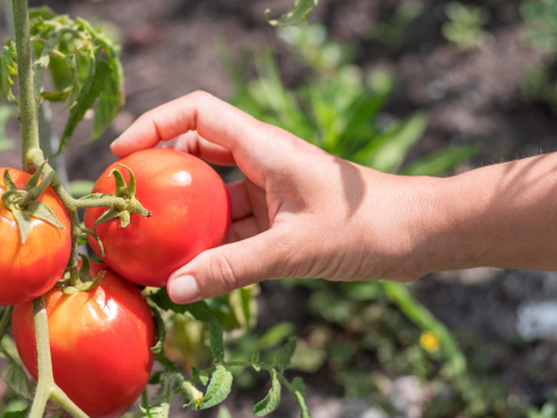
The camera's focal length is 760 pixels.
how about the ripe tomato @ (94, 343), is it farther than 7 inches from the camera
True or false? True
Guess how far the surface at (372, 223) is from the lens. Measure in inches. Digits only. 17.1
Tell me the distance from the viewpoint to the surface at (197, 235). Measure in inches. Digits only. 15.4
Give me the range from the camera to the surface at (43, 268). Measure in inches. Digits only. 13.7
